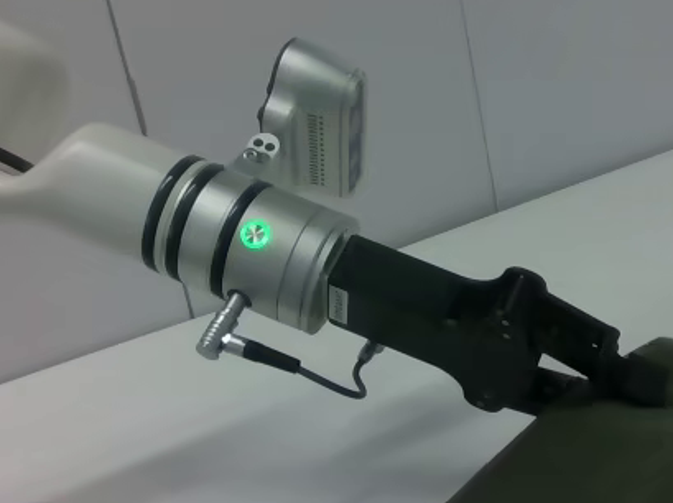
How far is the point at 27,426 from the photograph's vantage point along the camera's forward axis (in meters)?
0.741

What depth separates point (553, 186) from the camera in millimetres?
1181

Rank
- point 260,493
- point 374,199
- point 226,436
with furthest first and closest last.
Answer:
point 374,199 → point 226,436 → point 260,493

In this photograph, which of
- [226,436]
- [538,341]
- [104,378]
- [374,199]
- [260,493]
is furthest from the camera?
[374,199]

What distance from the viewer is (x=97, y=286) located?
901mm

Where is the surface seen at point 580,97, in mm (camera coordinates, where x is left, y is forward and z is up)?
(-291, 1183, 184)

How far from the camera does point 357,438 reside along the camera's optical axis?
1.914 ft

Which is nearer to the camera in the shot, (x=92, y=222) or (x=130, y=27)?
(x=92, y=222)

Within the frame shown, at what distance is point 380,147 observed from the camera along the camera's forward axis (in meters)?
1.048

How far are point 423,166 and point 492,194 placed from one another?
10.4 centimetres

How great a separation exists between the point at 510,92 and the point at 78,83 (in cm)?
49.3

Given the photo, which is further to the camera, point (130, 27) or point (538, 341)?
point (130, 27)

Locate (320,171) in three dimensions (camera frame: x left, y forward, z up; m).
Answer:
(0.009, 0.561, 0.045)

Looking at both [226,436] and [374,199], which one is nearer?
[226,436]

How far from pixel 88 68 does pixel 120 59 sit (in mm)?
31

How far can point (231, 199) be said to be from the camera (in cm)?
47.5

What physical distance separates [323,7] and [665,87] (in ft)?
1.629

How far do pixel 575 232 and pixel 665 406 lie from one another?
491 millimetres

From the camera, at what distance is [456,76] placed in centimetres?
109.0

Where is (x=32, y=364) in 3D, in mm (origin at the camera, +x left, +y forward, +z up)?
(262, 879, -97)

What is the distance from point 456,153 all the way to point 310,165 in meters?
0.568

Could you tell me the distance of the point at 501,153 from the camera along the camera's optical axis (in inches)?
44.73

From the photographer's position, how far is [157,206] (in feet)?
1.558
